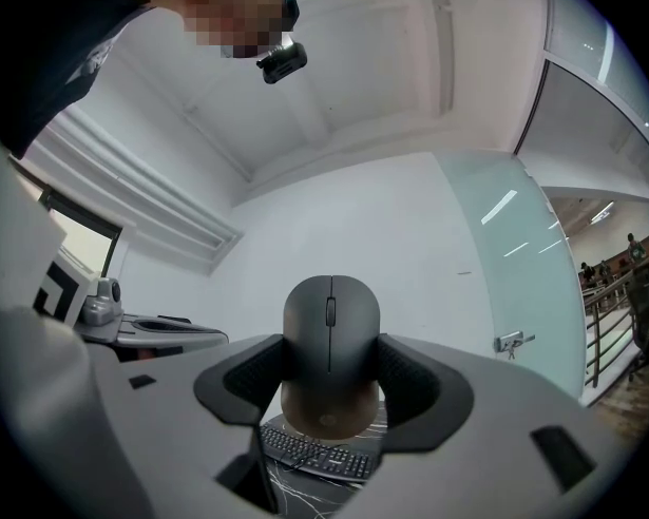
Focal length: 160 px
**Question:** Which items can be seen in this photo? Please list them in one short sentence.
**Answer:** The photo shows a computer mouse held between gripper jaws, a keyboard, some cables, a glass door, a railing and part of a person.

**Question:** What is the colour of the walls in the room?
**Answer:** White

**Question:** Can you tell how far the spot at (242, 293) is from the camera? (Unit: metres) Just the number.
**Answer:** 1.29

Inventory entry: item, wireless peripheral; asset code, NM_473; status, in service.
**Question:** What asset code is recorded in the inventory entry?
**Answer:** NM_473

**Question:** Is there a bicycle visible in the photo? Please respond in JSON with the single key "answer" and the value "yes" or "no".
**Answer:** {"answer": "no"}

